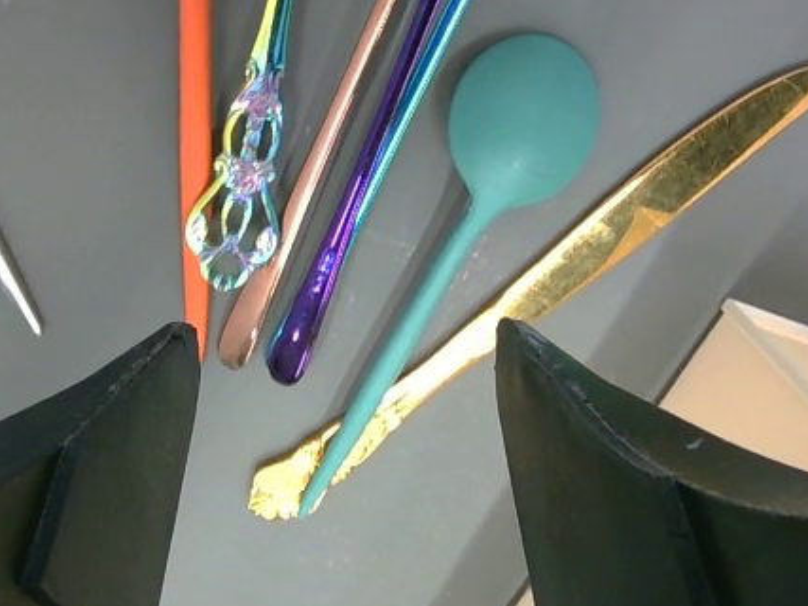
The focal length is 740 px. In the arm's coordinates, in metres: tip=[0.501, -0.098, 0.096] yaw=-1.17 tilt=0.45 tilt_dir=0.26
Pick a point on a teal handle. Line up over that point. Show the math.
Teal handle: pixel (398, 349)
Spot straight below the gripper: (330, 216)
Offset right in the image ≈ 0.020 m
Offset up in the image ≈ -0.043 m
Image right, in the arm's axes = (cos(yaw), sin(yaw)) = (cos(-1.17), sin(-1.17)) = (0.390, -0.921)
Image up, in the arm's axes = (-sin(yaw), cos(yaw)) = (0.921, 0.390)
Move = offset right × image right + offset up × image up = 0.020 × (0.390, -0.921) + (-0.043) × (0.921, 0.390) = (-0.032, -0.035) m
New position = tip + move = (0.501, -0.098) + (-0.032, -0.035) = (0.469, -0.133) m
Length of the move = √((-0.032)² + (-0.035)²) = 0.047 m
Already lined up (within 0.02 m)? 0.047 ≥ 0.02, so no
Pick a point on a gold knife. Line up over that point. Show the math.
Gold knife: pixel (704, 154)
Spot straight below the gripper: (330, 216)
Offset right in the image ≈ 0.107 m
Offset up in the image ≈ 0.016 m
Image right, in the arm's axes = (cos(yaw), sin(yaw)) = (cos(-1.17), sin(-1.17)) = (0.390, -0.921)
Image up, in the arm's axes = (-sin(yaw), cos(yaw)) = (0.921, 0.390)
Move = offset right × image right + offset up × image up = 0.107 × (0.390, -0.921) + 0.016 × (0.921, 0.390) = (0.056, -0.092) m
New position = tip + move = (0.501, -0.098) + (0.056, -0.092) = (0.557, -0.190) m
Length of the move = √(0.056² + (-0.092)²) = 0.108 m
Already lined up (within 0.02 m)? 0.108 ≥ 0.02, so no
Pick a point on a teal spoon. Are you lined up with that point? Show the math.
Teal spoon: pixel (525, 106)
Spot straight below the gripper: (330, 216)
Offset right in the image ≈ 0.051 m
Offset up in the image ≈ 0.031 m
Image right, in the arm's axes = (cos(yaw), sin(yaw)) = (cos(-1.17), sin(-1.17)) = (0.390, -0.921)
Image up, in the arm's axes = (-sin(yaw), cos(yaw)) = (0.921, 0.390)
Move = offset right × image right + offset up × image up = 0.051 × (0.390, -0.921) + 0.031 × (0.921, 0.390) = (0.048, -0.035) m
New position = tip + move = (0.501, -0.098) + (0.048, -0.035) = (0.549, -0.133) m
Length of the move = √(0.048² + (-0.035)²) = 0.059 m
Lined up (within 0.02 m)? 0.059 ≥ 0.02, so no
